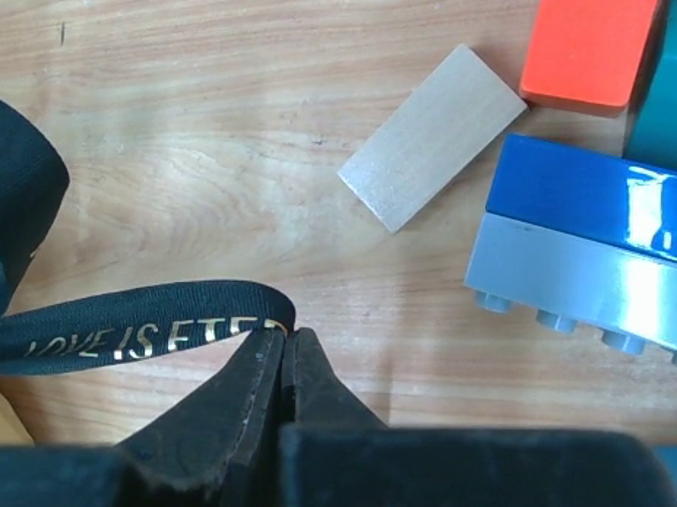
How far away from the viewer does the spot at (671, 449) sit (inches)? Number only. 6.7
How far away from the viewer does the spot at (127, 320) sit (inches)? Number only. 5.9
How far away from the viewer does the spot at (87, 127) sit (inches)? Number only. 8.8
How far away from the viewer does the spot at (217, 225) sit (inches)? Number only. 8.3
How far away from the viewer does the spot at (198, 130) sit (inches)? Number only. 8.3
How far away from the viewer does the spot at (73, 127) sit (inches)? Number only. 8.9
